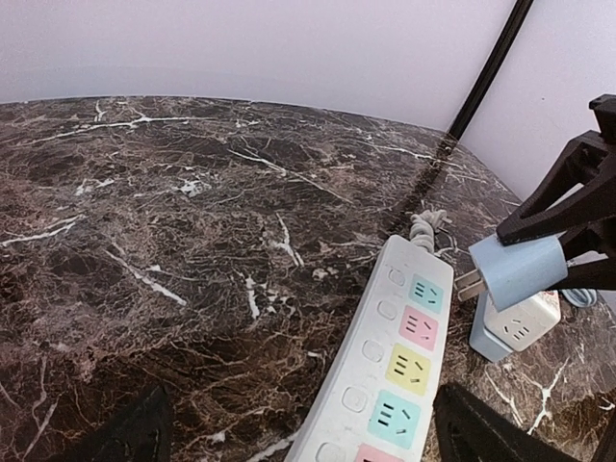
In this image, the depth of the surface at (406, 130) is roughly 68.5 cm.
The Euclidean distance from the surface at (350, 211) to the surface at (391, 296) measures 14.6 cm.
The range from the camera to the surface at (269, 218) is 33.3 cm.
Comparing the surface at (308, 206) and the surface at (242, 317), the more distant object is the surface at (308, 206).
Between the surface at (350, 211) and the surface at (212, 312), the nearer to the camera turns out to be the surface at (212, 312).
Seen from the camera, the surface at (391, 296) lies at a depth of 26.3 cm.
